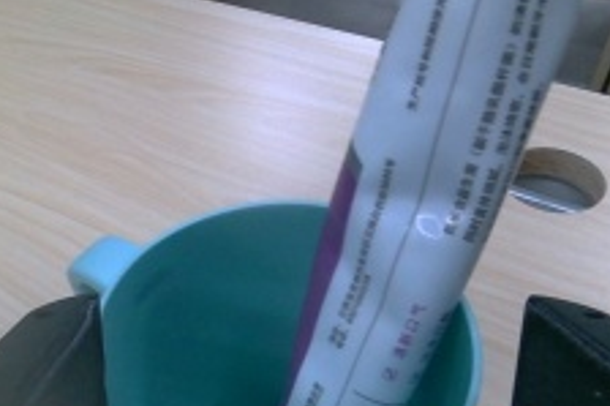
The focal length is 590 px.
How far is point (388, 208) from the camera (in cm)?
12.7
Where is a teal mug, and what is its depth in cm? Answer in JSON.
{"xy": [200, 292], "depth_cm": 17.2}
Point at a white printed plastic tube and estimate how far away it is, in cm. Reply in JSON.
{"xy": [480, 31], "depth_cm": 10.4}
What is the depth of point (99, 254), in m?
0.168
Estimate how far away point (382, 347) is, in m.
0.133
